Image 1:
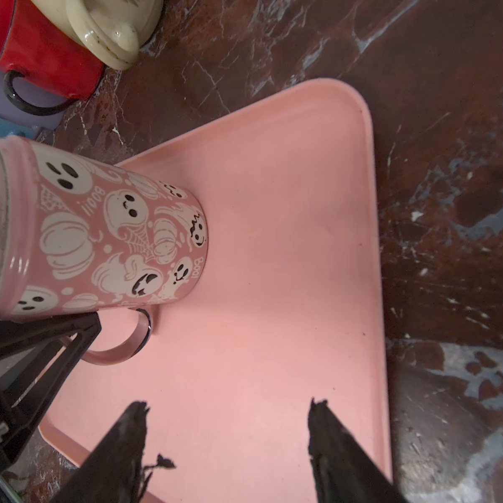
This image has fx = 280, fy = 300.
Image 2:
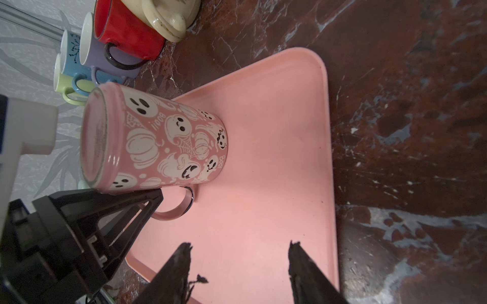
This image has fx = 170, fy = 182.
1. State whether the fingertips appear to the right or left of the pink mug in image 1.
right
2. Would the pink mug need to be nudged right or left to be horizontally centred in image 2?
right
